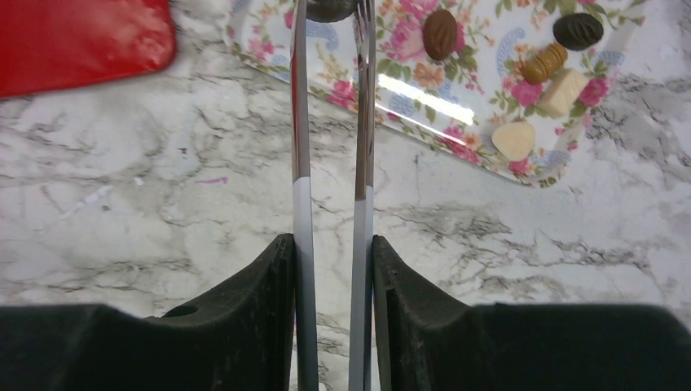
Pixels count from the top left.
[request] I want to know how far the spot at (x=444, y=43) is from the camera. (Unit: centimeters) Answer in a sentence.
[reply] Looking through the camera, the spot at (x=444, y=43) is about 26.8 centimeters away.
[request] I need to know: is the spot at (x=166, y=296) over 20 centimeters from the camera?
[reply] Yep
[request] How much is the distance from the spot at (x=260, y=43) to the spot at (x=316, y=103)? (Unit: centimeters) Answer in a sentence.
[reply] Measured point to point, the spot at (x=260, y=43) and the spot at (x=316, y=103) are 6.2 centimeters apart.
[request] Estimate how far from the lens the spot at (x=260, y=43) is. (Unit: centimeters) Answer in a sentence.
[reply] From where the picture was taken, the spot at (x=260, y=43) is about 27.4 centimeters away.
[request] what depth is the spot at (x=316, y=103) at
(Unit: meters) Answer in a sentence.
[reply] In this image, the depth of the spot at (x=316, y=103) is roughly 0.288 meters.
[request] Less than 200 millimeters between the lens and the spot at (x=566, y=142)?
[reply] Nope
